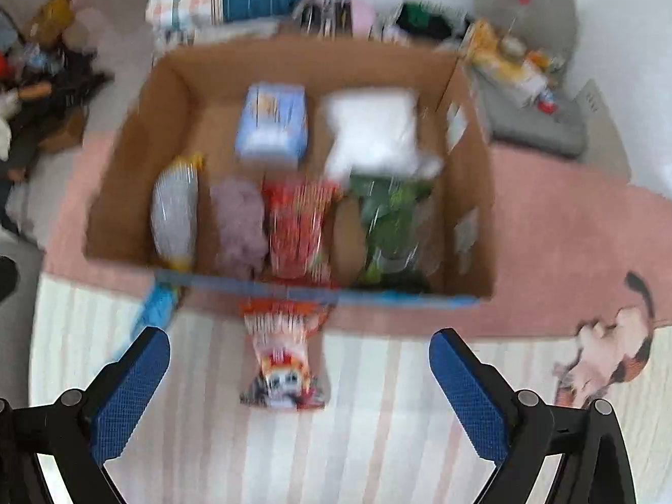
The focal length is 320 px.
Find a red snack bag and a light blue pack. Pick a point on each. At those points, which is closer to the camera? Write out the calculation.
Red snack bag: pixel (297, 228), depth ~ 28.7 cm
Light blue pack: pixel (271, 127), depth ~ 31.9 cm
Depths: 28.7 < 31.9
Answer: red snack bag
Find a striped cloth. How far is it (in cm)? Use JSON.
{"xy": [377, 453], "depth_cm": 24.9}
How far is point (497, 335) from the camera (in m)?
0.271
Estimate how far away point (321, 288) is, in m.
0.281
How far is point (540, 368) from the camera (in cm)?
25.1
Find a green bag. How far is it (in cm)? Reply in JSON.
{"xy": [389, 220], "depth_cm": 26.5}
